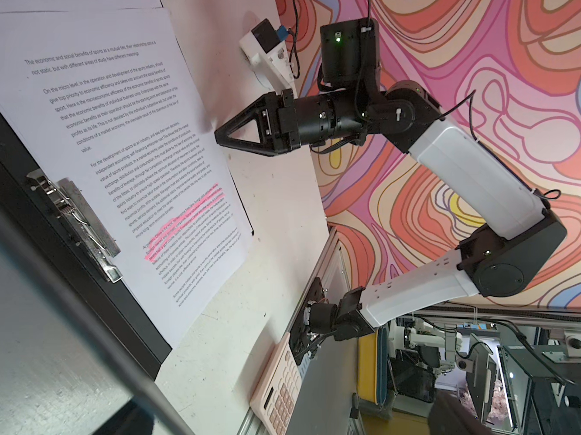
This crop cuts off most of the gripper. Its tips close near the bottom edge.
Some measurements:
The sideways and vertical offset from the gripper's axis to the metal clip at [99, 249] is 16.5cm to the left and 3.1cm down.
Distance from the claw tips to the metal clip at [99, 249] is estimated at 24.2cm.
